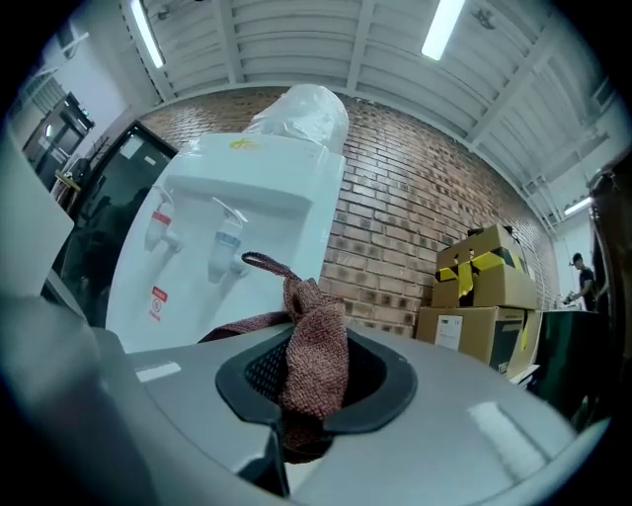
How far is the dispenser at (x=247, y=197) located from the surface at (x=276, y=152)? Answer in a sentence.
The straight-line distance between the dispenser at (x=247, y=197) and the surface at (x=276, y=152) is 7.2 cm.

how far behind the surface at (x=356, y=231), depth-wise, is the surface at (x=348, y=158)? Answer in a sentence.
The range offset of the surface at (x=348, y=158) beyond the surface at (x=356, y=231) is 13.3 cm.

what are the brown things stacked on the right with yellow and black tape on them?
Cardboard boxes

depth of the cloth at (x=317, y=346)
Answer in a sentence.
The z-distance from the camera to the cloth at (x=317, y=346) is 6.6 cm.

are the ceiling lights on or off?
The ceiling lights are on.

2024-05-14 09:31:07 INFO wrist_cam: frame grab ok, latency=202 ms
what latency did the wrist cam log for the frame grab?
The logged latency was 202 ms.

How far is the dispenser at (x=247, y=197) from where the picture was taken? Answer in a sentence.
Looking through the camera, the dispenser at (x=247, y=197) is about 17.5 cm away.

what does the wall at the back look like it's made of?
It looks like it's made of brick.

